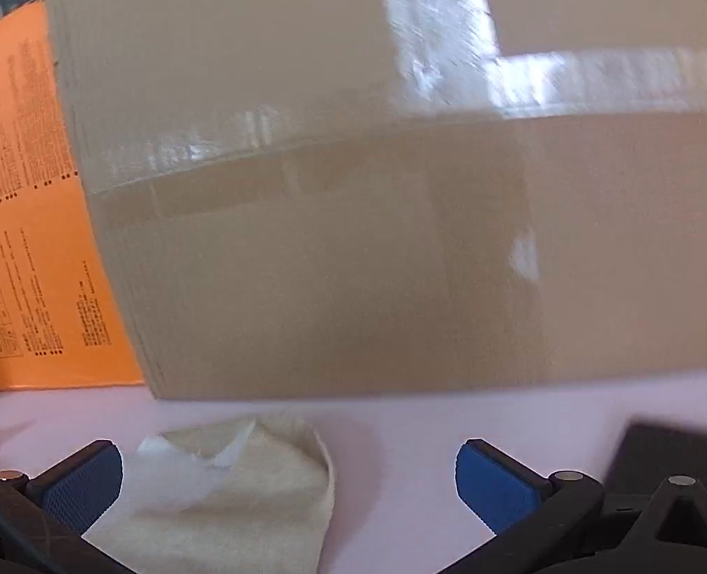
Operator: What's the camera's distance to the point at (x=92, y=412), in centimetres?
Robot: 32.0 cm
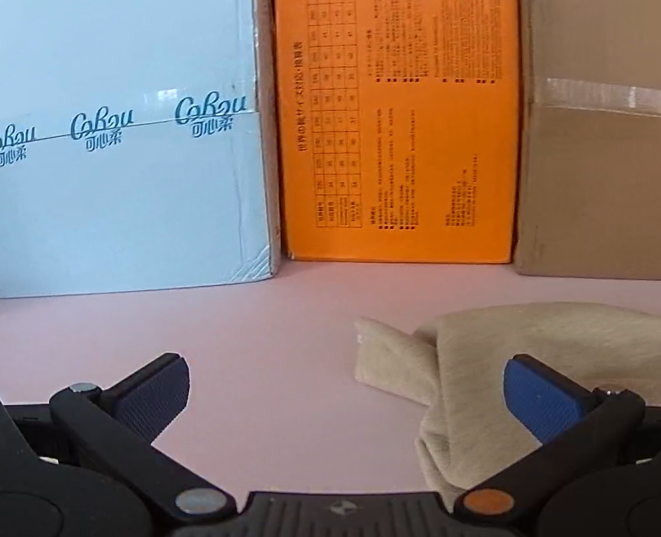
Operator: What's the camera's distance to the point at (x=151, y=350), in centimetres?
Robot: 31.5 cm
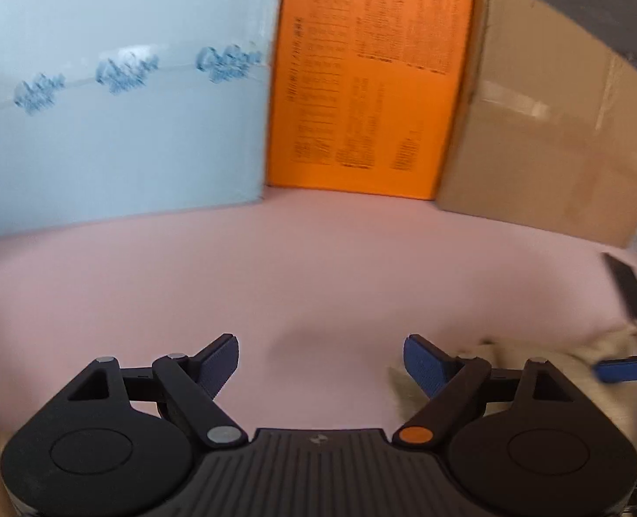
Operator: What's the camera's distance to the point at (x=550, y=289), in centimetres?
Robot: 26.9 cm
